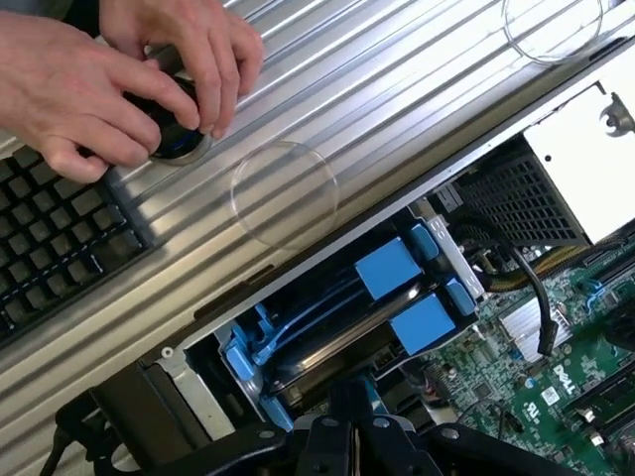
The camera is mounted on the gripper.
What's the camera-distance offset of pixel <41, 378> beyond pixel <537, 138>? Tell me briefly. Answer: Approximately 16.0 centimetres.
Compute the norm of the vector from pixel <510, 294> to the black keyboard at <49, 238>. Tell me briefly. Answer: Close to 38.4 centimetres.
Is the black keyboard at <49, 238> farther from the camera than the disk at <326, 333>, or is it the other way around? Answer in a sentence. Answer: It would be the black keyboard.
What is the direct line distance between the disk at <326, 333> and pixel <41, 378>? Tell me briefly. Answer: roughly 29.3 centimetres
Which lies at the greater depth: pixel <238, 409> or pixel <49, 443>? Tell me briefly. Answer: pixel <49, 443>
